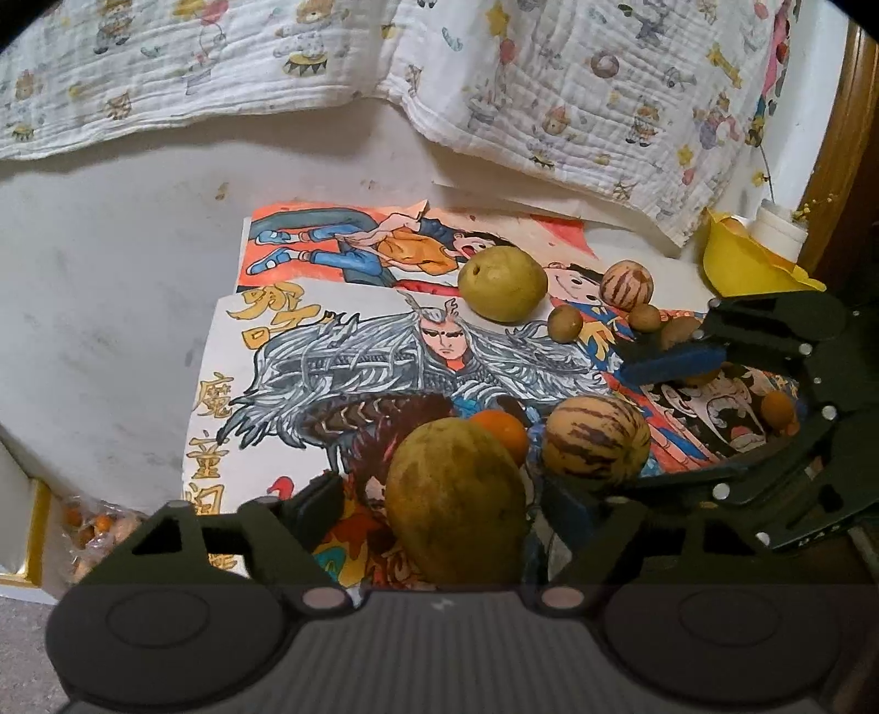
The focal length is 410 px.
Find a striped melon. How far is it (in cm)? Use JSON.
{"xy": [596, 442], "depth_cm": 16.5}
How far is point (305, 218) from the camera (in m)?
0.336
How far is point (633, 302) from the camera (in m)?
0.338
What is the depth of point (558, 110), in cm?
32.4
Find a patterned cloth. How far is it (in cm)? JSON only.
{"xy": [577, 99], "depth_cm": 31.8}
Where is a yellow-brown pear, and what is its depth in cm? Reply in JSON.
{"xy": [456, 506], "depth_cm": 12.7}
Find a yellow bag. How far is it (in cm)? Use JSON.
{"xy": [742, 264], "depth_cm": 40.5}
